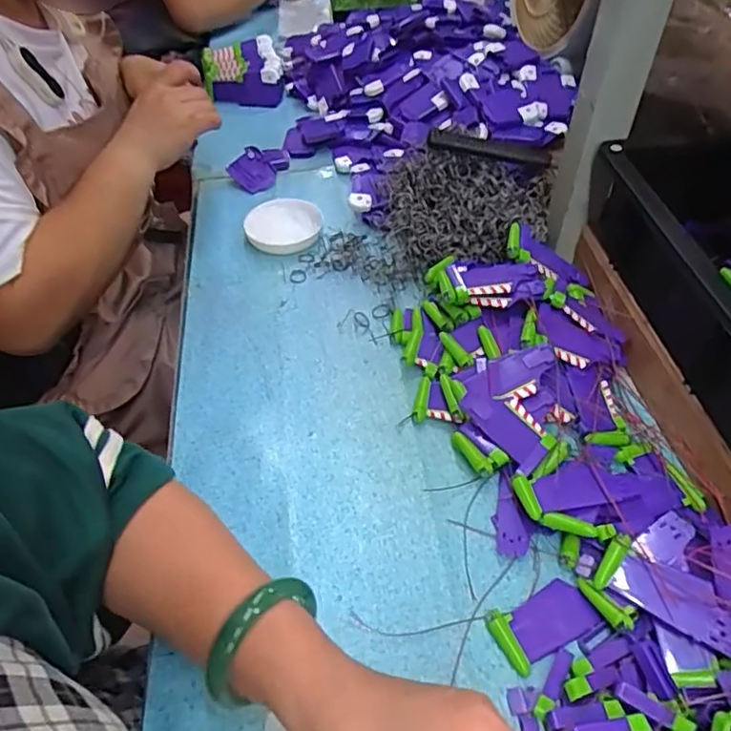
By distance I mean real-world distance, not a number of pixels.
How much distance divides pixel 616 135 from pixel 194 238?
46.8 cm

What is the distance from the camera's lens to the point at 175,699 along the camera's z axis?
1.264 ft

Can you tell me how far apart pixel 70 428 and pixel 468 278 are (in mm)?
354

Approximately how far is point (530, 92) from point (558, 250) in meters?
0.243

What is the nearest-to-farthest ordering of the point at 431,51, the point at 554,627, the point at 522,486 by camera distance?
the point at 554,627
the point at 522,486
the point at 431,51

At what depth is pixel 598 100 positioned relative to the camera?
51.9 cm

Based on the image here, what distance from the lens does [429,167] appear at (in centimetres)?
63.8

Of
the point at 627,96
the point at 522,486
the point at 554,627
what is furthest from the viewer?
the point at 627,96

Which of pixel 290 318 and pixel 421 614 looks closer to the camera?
pixel 421 614

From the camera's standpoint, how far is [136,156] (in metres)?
0.646

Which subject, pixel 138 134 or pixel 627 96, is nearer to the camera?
pixel 627 96

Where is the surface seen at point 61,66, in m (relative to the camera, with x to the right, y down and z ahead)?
(-0.338, -0.332, 0.656)

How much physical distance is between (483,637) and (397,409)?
20.2cm

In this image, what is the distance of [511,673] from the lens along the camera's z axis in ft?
1.274

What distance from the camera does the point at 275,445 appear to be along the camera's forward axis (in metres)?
0.512

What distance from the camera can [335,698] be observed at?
27.3cm

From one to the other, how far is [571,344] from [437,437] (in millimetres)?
147

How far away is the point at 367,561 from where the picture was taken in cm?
44.2

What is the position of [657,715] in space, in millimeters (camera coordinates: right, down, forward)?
(173, 208, 351)

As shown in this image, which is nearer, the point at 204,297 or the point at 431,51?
the point at 204,297

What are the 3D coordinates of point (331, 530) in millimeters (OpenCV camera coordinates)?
(-26, 128, 459)

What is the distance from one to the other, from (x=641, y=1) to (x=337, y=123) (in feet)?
1.504

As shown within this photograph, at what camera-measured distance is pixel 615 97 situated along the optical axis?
51.4 centimetres
